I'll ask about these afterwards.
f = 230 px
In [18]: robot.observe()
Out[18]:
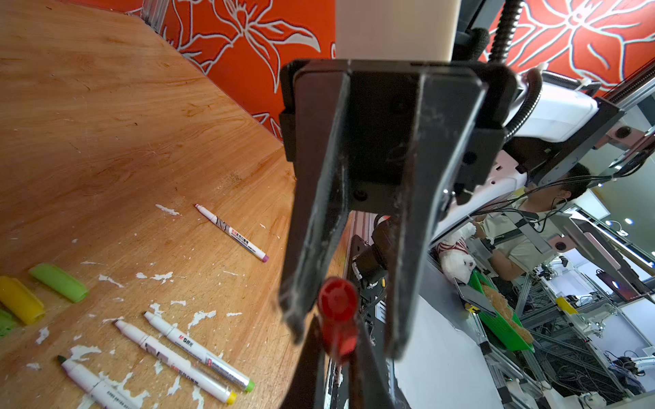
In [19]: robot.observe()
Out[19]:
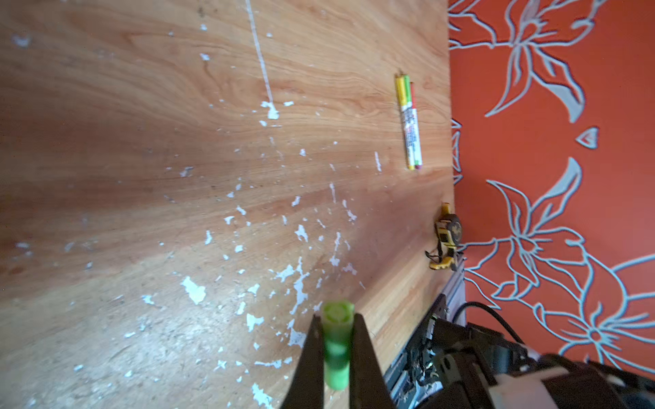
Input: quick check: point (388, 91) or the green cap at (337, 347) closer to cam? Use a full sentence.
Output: Checking point (388, 91) against the green cap at (337, 347), the one with less depth is the green cap at (337, 347).
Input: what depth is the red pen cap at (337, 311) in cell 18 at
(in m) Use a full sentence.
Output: The camera depth at the red pen cap at (337, 311) in cell 18 is 0.070 meters.
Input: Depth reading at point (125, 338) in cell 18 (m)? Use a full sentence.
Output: In camera coordinates, point (125, 338) in cell 18 has a depth of 0.210 meters.
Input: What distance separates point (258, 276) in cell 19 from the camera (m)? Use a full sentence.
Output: The camera depth at point (258, 276) in cell 19 is 0.190 meters.
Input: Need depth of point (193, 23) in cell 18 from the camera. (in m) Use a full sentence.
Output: Point (193, 23) in cell 18 has a depth from the camera of 0.626 meters.
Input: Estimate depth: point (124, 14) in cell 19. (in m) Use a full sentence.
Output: The range from the camera to point (124, 14) in cell 19 is 0.128 meters.
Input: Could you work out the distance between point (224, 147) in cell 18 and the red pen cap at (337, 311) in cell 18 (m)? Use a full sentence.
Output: The Euclidean distance from point (224, 147) in cell 18 to the red pen cap at (337, 311) in cell 18 measures 0.471 meters.
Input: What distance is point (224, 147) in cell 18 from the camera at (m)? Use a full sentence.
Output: Seen from the camera, point (224, 147) in cell 18 lies at a depth of 0.466 meters.
